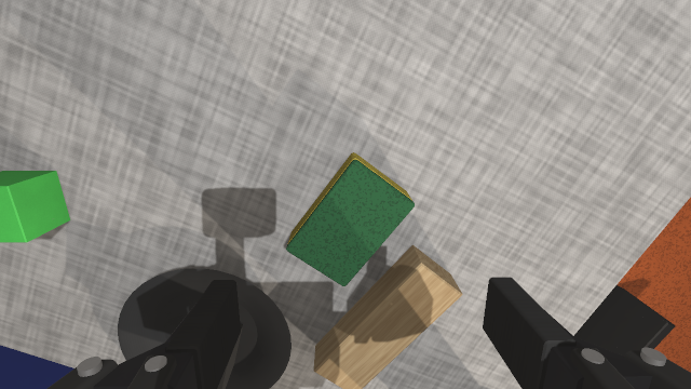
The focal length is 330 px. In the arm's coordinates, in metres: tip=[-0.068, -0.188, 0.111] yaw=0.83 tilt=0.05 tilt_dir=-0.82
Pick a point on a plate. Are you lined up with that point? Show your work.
Plate: at (175, 300)
Going straight down, the gripper lands at: (350, 194)
Offset right in the image ≈ -0.154 m
Offset up in the image ≈ -0.109 m
Image right, in the arm's axes = (cos(yaw), sin(yaw)) = (cos(0.83), sin(0.83)) = (0.675, 0.738)
Image up, in the arm's axes = (-sin(yaw), cos(yaw)) = (-0.738, 0.675)
Move = offset right × image right + offset up × image up = -0.154 × (0.675, 0.738) + (-0.109) × (-0.738, 0.675) = (-0.024, -0.187) m
New position = tip + move = (-0.068, -0.188) + (-0.024, -0.187) = (-0.092, -0.375) m
Distance to move = √((-0.024)² + (-0.187)²) = 0.189 m
Lined up (within 0.02 m)? 0.189 ≥ 0.02, so no
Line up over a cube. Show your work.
Cube: at (30, 204)
Going straight down, the gripper lands at: (350, 194)
Offset right in the image ≈ -0.229 m
Offset up in the image ≈ -0.009 m
Image right, in the arm's axes = (cos(yaw), sin(yaw)) = (cos(0.83), sin(0.83)) = (0.675, 0.738)
Image up, in the arm's axes = (-sin(yaw), cos(yaw)) = (-0.738, 0.675)
Move = offset right × image right + offset up × image up = -0.229 × (0.675, 0.738) + (-0.009) × (-0.738, 0.675) = (-0.148, -0.175) m
New position = tip + move = (-0.068, -0.188) + (-0.148, -0.175) = (-0.216, -0.363) m
Distance to move = √((-0.148)² + (-0.175)²) = 0.229 m
Lined up already (within 0.02 m)? 0.229 ≥ 0.02, so no
